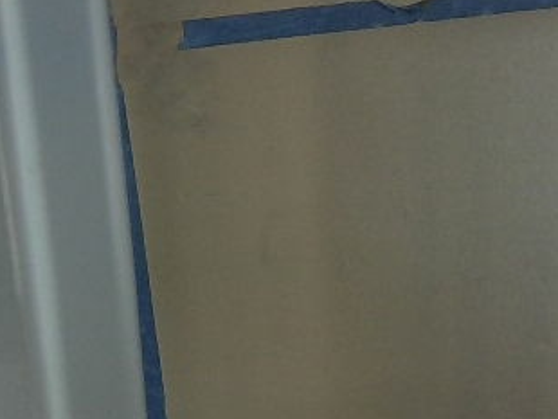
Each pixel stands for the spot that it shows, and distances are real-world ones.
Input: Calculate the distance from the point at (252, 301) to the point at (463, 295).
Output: 0.088 metres
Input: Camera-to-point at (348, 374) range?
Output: 0.350 metres
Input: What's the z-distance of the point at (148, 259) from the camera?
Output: 0.324 metres
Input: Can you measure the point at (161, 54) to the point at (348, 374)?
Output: 0.153 metres
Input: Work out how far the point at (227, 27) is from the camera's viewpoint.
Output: 0.304 metres
